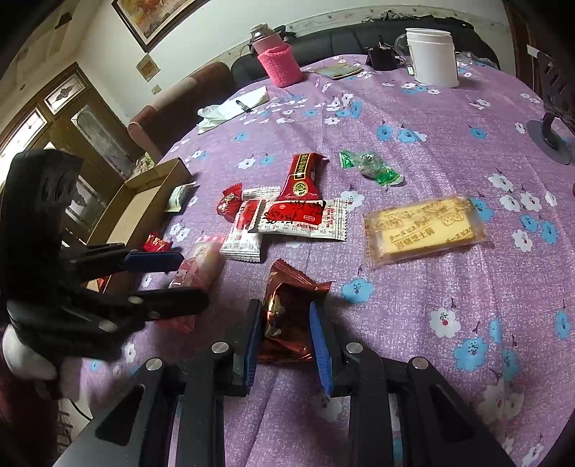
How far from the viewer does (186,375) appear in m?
0.062

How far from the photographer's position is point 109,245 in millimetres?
165

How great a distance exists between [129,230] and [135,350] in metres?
0.226

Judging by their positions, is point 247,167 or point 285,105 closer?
point 247,167

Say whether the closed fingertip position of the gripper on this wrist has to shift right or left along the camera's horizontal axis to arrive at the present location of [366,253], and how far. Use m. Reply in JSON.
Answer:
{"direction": "right", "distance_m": 0.053}

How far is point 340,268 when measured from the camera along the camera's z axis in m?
0.142

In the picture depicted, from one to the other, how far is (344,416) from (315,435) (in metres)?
0.020

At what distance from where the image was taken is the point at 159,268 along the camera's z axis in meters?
0.178

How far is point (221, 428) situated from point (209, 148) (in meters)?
0.411

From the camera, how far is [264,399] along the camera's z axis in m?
0.111

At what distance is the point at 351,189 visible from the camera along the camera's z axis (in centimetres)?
17.5

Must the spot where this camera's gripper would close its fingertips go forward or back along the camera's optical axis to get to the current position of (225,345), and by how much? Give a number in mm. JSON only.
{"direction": "back", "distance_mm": 50}

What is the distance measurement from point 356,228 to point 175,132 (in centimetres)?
150.7

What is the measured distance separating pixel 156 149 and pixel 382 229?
57.91 inches

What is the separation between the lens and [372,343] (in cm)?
10.7

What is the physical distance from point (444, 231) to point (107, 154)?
3.561 meters

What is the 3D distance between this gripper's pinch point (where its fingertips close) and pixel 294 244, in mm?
55

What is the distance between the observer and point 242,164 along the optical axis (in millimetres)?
271

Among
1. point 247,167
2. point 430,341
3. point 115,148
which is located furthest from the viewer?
point 115,148

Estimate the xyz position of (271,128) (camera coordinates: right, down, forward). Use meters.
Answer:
(-0.018, -0.176, 0.293)

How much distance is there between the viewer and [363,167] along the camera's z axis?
0.169 metres

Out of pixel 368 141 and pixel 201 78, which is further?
pixel 201 78

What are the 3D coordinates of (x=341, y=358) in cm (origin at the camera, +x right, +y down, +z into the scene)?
(2.2, 4.2, 7.5)

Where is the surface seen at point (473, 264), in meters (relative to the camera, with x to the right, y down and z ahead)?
(0.119, 0.011, 0.101)

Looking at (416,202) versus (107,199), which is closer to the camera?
(416,202)

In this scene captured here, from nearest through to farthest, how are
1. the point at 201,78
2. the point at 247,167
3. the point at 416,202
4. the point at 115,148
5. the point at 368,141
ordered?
the point at 416,202, the point at 368,141, the point at 247,167, the point at 201,78, the point at 115,148

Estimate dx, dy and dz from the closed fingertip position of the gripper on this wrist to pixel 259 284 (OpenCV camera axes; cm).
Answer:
(-1.9, -0.9, 3.1)
